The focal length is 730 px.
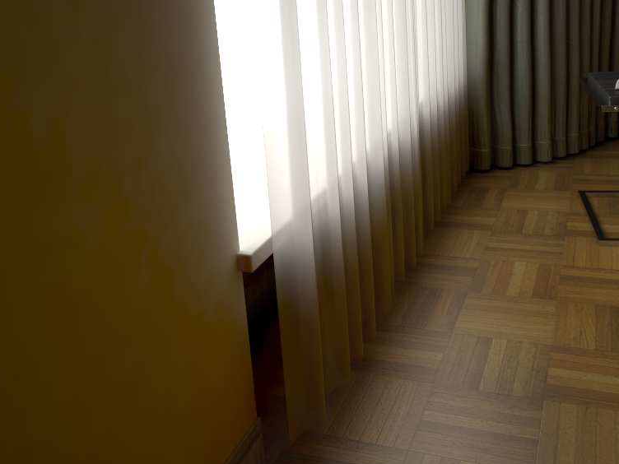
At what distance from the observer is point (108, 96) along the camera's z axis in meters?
1.03

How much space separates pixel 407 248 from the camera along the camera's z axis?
7.77ft

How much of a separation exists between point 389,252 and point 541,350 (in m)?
0.50

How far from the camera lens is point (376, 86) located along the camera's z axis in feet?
6.22

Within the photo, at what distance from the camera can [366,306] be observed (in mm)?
1958

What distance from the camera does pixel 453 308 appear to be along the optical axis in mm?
2202

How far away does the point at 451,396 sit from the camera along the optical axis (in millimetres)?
1796

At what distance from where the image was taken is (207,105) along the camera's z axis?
4.26 ft

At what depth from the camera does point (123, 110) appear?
1069 mm

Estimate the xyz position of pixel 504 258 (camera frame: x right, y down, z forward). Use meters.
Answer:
(0.66, 0.09, 2.51)

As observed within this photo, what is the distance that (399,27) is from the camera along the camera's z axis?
2123 mm

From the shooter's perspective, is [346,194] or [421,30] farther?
[421,30]

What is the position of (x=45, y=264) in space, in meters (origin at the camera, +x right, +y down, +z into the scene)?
(-0.34, 0.04, 0.95)

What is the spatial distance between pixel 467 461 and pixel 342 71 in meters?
0.88

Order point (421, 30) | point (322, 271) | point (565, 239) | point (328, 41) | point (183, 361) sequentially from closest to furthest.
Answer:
point (183, 361), point (328, 41), point (322, 271), point (421, 30), point (565, 239)

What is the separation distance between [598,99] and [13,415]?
217 centimetres

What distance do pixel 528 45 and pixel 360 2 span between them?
1696 mm

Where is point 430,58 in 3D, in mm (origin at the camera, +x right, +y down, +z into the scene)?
(436, -622, 2560)

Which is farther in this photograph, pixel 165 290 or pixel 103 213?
pixel 165 290

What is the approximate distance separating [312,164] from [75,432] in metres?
0.75

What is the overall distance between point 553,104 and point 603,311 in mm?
1582

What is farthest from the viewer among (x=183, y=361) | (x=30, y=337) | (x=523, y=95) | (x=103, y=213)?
(x=523, y=95)

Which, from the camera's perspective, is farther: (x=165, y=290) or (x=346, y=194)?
(x=346, y=194)
